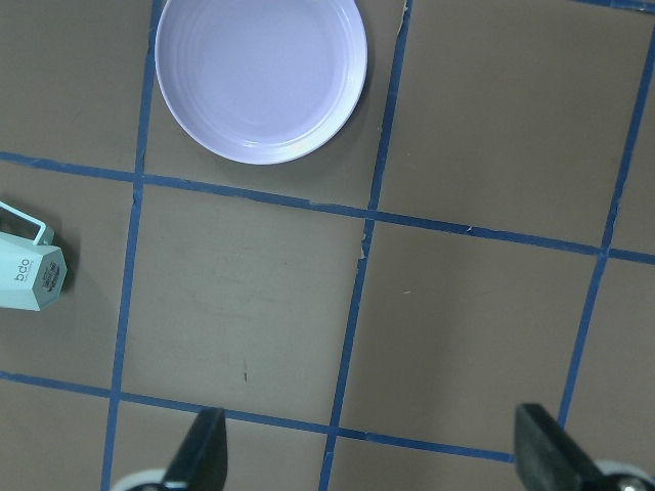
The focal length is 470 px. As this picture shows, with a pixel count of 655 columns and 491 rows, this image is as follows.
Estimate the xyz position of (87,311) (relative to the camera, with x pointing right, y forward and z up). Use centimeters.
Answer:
(-26.0, 50.8, -6.9)

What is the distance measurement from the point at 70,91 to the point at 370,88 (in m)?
0.30

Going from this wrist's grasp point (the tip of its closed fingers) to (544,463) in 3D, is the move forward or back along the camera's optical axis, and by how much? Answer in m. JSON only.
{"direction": "back", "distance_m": 0.035}

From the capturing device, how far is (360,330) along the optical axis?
19.77 inches

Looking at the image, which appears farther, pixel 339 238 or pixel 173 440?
pixel 173 440

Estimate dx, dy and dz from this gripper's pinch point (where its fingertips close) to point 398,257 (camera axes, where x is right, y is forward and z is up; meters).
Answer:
(0.058, 0.330, 0.047)

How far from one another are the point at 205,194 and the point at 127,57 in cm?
15.5

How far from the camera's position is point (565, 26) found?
17.92 inches

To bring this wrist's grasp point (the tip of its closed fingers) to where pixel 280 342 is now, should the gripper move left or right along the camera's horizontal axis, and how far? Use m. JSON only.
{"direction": "left", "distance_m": 0.065}

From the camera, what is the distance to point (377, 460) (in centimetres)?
52.1

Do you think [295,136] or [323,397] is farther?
[323,397]

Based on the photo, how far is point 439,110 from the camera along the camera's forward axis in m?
0.47

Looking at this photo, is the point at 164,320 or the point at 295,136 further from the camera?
the point at 164,320

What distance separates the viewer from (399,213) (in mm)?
485

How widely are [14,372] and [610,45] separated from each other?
0.70 metres

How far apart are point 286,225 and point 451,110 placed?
20.1 centimetres

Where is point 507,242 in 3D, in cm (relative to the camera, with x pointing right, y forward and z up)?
(18.1, 48.5, 0.5)

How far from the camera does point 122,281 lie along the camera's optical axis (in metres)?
0.50

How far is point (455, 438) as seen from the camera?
515 millimetres

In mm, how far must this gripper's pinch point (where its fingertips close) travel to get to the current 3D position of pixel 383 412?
376

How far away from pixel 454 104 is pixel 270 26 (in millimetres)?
196

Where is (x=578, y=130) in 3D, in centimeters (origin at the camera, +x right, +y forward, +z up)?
(24.5, 46.8, 11.6)

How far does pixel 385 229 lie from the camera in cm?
48.7

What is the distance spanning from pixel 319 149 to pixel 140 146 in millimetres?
183

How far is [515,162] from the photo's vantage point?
0.47m
